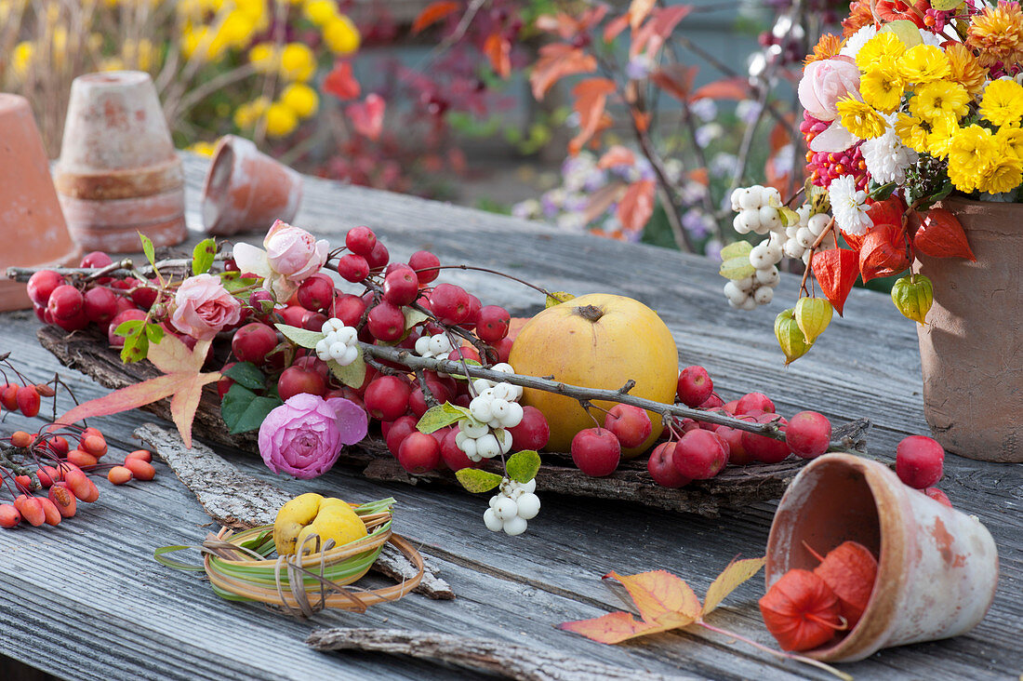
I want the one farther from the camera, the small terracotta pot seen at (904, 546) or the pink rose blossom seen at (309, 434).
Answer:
Of the small terracotta pot seen at (904, 546) and the pink rose blossom seen at (309, 434), the more distant from the viewpoint is the pink rose blossom.
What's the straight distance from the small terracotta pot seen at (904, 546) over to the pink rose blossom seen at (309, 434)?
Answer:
The distance of the small terracotta pot seen at (904, 546) from the pink rose blossom seen at (309, 434) is about 11.9 in.
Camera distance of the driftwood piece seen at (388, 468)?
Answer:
The depth of the driftwood piece seen at (388, 468) is 28.8 in.
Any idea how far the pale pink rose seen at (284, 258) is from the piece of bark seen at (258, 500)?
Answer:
Measured point to point, the pale pink rose seen at (284, 258) and the piece of bark seen at (258, 500) are 5.0 in apart.
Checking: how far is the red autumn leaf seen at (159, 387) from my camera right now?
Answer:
The red autumn leaf seen at (159, 387) appears at a camera distance of 29.5 in.
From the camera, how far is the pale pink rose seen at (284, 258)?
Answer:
The camera sees the pale pink rose seen at (284, 258) at a depth of 28.6 in.
